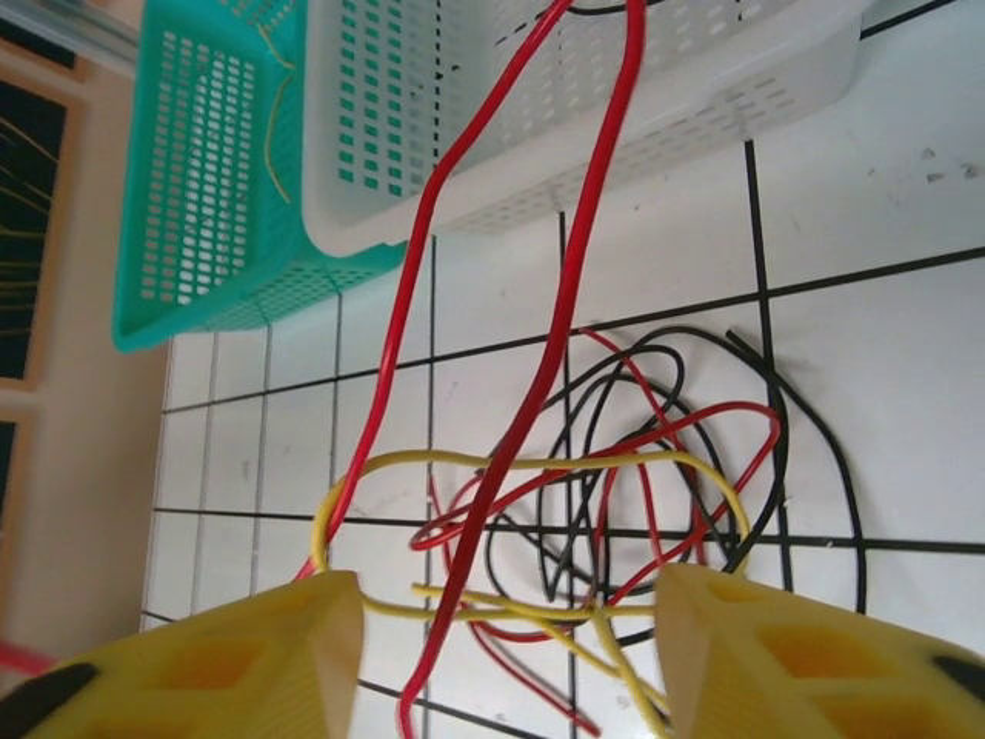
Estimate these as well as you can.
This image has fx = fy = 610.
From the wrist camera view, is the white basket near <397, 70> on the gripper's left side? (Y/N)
Y.
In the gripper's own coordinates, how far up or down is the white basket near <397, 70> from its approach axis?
Up: 7.5 centimeters.
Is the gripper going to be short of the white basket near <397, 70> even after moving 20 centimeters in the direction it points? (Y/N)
Y.
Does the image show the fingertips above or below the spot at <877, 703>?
Above.
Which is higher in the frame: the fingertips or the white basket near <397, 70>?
The white basket near <397, 70>.
